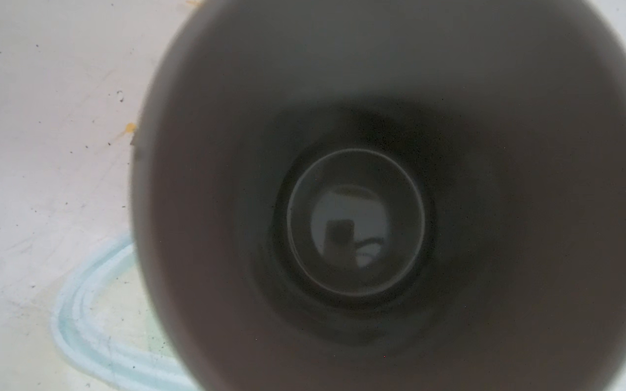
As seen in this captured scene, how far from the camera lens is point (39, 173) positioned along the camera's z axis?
0.182 m

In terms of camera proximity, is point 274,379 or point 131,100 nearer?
point 274,379

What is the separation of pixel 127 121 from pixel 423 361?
0.176 metres

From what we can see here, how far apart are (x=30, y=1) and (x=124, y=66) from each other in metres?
0.063

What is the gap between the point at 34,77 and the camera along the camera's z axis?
0.619 feet

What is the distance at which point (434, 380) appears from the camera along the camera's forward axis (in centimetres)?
6.6

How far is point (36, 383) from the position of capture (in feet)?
0.552

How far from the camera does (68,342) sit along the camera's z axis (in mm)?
170

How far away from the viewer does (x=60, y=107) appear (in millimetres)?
186

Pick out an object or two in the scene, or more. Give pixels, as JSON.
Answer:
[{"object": "tall grey mug", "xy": [396, 63]}]

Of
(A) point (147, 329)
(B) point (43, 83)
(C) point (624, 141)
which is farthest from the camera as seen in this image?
(B) point (43, 83)

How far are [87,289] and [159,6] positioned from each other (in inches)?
5.58

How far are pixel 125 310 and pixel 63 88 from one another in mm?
112

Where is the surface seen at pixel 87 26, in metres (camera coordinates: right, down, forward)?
(-0.119, -0.085, 0.191)

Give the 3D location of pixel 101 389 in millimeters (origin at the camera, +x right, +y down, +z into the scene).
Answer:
(-97, 84, 166)

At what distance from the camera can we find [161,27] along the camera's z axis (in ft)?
0.617

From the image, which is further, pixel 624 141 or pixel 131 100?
pixel 131 100

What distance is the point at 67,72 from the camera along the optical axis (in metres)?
0.188
